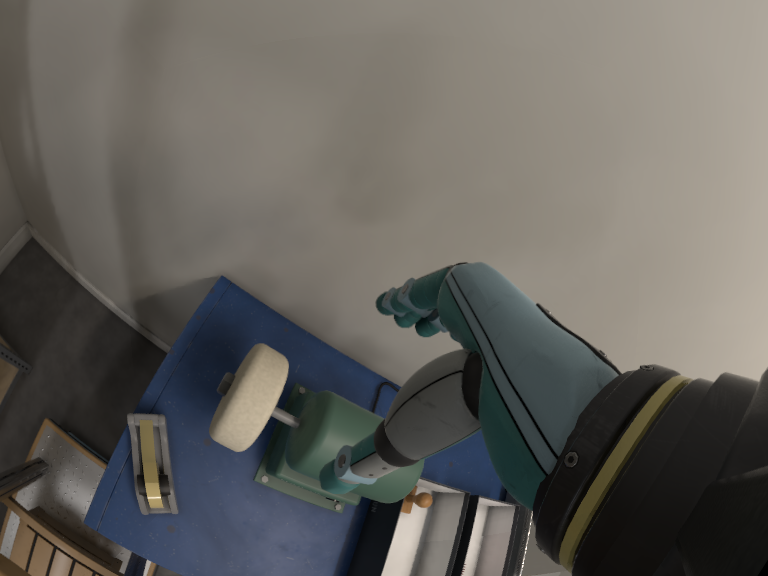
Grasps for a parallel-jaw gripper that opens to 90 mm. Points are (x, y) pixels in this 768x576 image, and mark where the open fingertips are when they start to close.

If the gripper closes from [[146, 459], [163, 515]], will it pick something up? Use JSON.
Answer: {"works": false, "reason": "finger_hits_object"}

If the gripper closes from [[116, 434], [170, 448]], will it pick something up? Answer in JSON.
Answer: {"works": true}

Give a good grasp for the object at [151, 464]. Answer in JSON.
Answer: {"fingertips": [[128, 465], [175, 466]]}

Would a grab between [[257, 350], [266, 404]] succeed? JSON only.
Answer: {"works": false, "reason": "too_narrow"}

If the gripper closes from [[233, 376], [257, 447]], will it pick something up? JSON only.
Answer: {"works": false, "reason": "slips"}

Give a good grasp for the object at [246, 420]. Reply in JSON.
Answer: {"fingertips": [[225, 380], [278, 410]]}

